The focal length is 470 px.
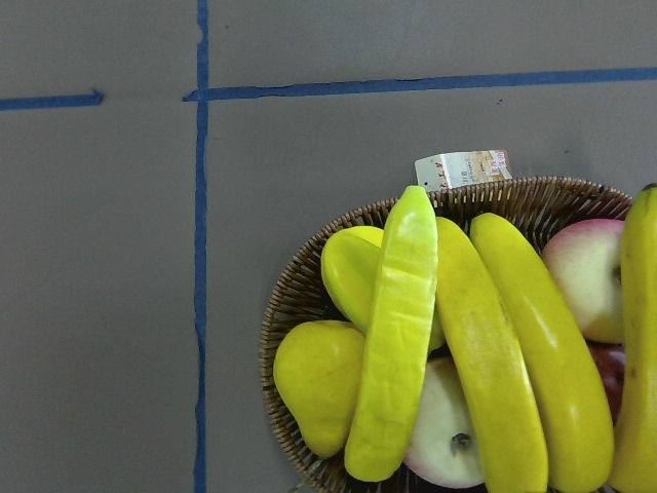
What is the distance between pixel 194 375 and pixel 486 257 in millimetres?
244

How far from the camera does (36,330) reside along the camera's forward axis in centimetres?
39.7

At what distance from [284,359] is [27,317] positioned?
0.245 meters

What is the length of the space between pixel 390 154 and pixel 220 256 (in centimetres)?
16.1

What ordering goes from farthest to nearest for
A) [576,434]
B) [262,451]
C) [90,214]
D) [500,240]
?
1. [90,214]
2. [262,451]
3. [500,240]
4. [576,434]

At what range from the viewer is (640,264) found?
0.242m

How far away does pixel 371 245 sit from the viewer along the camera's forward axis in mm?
306

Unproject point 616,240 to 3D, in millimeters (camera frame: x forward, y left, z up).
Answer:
(288, -174, 3)

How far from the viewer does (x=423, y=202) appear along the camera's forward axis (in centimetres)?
26.9

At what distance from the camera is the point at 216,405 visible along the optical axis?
0.380 meters

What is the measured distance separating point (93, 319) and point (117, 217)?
87 millimetres

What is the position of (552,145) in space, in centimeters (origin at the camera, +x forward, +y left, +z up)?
(37.3, -17.5, 7.8)

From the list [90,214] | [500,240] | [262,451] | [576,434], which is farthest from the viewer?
[90,214]

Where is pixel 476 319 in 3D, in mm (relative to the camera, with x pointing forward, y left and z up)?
(268, -83, -42)

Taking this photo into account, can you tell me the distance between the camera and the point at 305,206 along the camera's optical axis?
38.5 centimetres

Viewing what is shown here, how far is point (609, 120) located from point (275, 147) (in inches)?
10.43

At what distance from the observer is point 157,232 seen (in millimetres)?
394

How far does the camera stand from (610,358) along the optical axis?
0.299m

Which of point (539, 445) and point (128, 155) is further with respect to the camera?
point (128, 155)

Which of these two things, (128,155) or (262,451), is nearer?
(262,451)

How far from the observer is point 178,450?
37.9 cm

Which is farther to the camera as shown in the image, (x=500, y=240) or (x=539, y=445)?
(x=500, y=240)

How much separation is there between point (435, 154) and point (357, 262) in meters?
0.129
